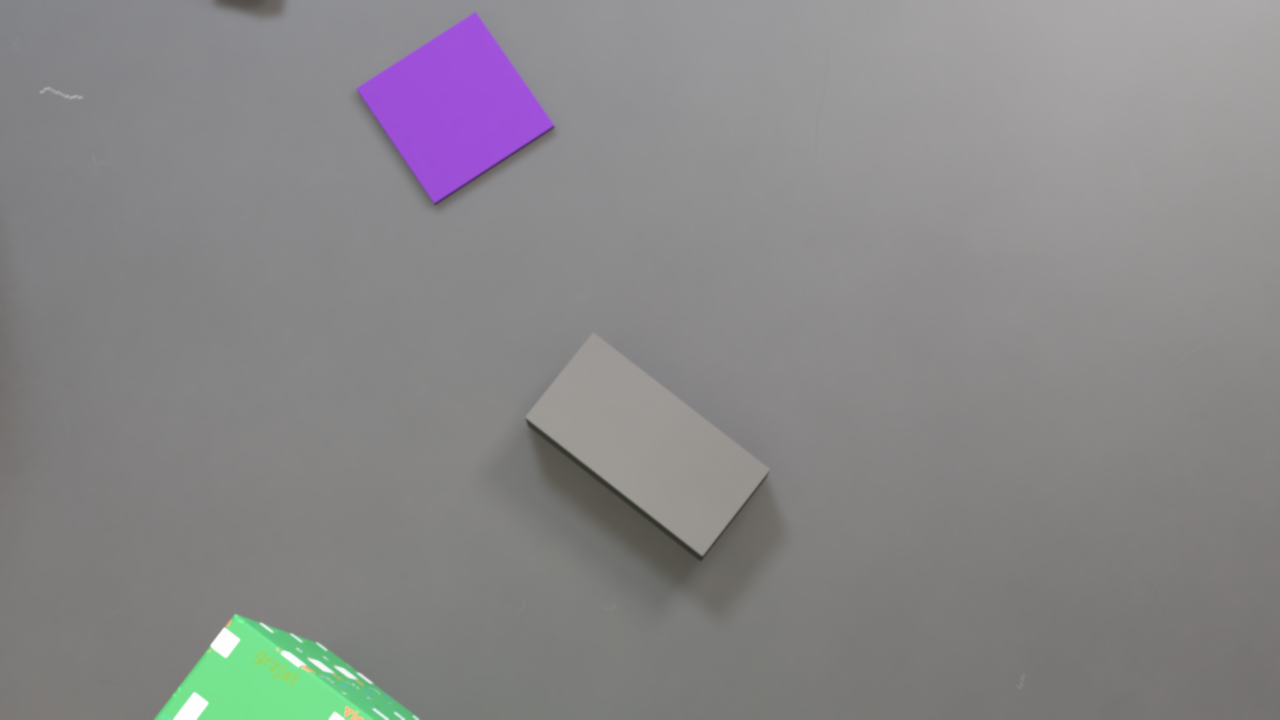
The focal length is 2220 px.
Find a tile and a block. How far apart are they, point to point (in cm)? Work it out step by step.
Tile: pixel (455, 108), depth ≈ 74.9 cm
Block: pixel (647, 446), depth ≈ 71.1 cm
Difference across the image ≈ 13.0 cm
Depth difference = 74.9 - 71.1 = 3.8 cm
Total distance = √(difference across the image² + depth difference²) = √(13.0² + 3.8²) = 13.5 cm
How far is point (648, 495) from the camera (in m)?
0.708
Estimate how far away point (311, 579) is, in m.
0.724
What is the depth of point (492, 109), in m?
0.748
